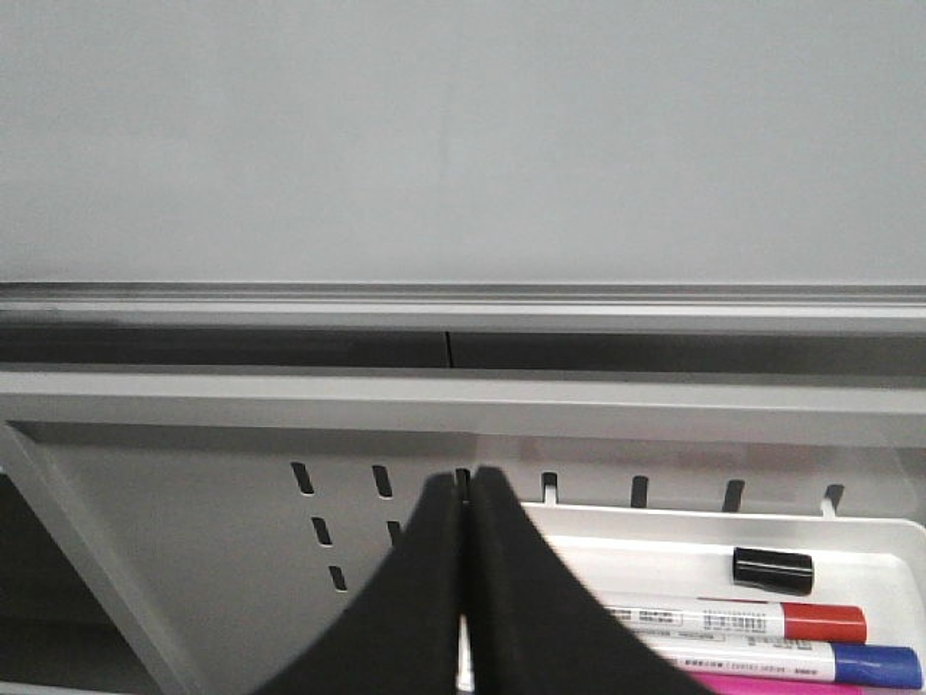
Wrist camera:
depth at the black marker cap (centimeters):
31
